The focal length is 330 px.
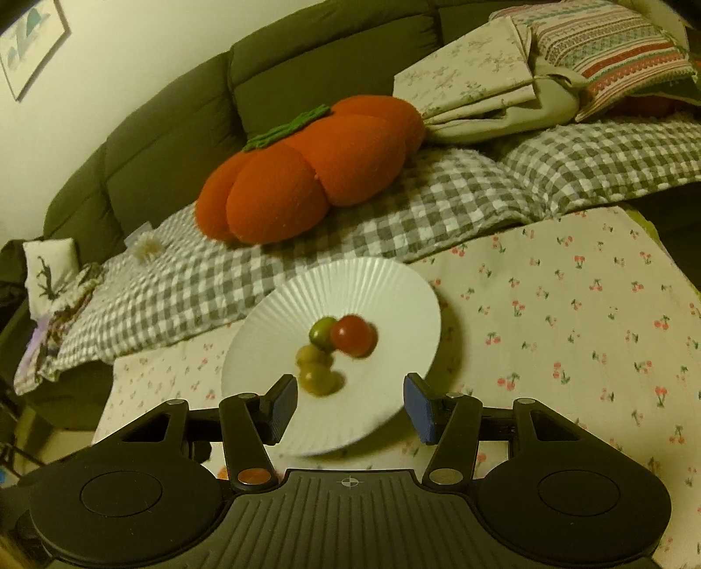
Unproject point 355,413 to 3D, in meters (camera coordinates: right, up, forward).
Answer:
(0.003, -0.083, 0.235)

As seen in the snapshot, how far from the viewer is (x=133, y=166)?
822 millimetres

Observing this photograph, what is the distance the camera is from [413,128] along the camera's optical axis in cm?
37.4

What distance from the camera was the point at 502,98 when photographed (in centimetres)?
37.7

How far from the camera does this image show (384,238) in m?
0.363

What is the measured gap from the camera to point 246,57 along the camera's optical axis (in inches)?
27.13

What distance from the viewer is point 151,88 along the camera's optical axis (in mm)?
802

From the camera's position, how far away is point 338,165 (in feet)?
1.102

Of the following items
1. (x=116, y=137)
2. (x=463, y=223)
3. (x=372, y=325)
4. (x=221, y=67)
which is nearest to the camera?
(x=372, y=325)

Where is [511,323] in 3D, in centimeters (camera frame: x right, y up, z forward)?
(13.7, -1.8, 25.7)

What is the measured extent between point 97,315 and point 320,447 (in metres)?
0.636

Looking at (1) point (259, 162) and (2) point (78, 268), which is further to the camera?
(2) point (78, 268)

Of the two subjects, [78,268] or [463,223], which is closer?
[463,223]

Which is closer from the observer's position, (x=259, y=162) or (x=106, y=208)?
(x=259, y=162)

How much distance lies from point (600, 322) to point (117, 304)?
27.85 inches

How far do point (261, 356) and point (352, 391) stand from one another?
104 millimetres

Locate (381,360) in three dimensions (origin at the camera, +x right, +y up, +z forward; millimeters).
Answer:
(26, -49, 275)

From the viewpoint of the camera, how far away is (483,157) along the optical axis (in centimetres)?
41.7

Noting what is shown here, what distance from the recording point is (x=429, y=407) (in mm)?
96

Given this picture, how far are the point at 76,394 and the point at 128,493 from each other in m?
0.954

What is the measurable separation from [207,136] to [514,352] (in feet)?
2.946

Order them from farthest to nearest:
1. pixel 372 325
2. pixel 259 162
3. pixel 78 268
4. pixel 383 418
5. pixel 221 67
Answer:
pixel 78 268 → pixel 221 67 → pixel 259 162 → pixel 372 325 → pixel 383 418

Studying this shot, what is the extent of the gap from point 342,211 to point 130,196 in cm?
88.8
